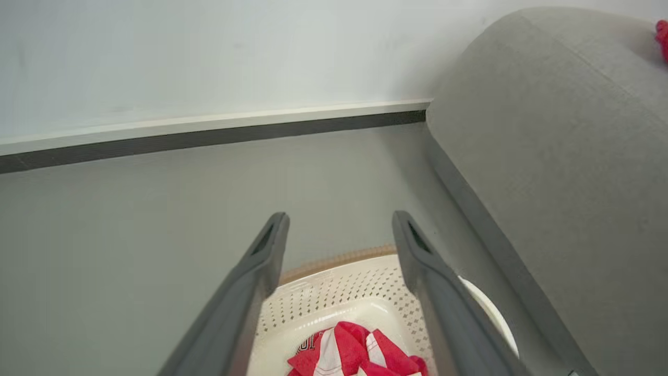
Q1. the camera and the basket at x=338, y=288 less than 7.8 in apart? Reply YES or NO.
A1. NO

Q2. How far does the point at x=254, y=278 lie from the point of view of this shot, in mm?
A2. roughly 74 mm

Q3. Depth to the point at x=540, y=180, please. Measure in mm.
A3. roughly 332 mm

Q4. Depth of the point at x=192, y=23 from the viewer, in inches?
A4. roughly 13.6 in

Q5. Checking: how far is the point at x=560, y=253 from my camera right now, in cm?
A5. roughly 32.5 cm

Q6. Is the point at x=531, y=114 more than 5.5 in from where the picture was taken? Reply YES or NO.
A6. YES

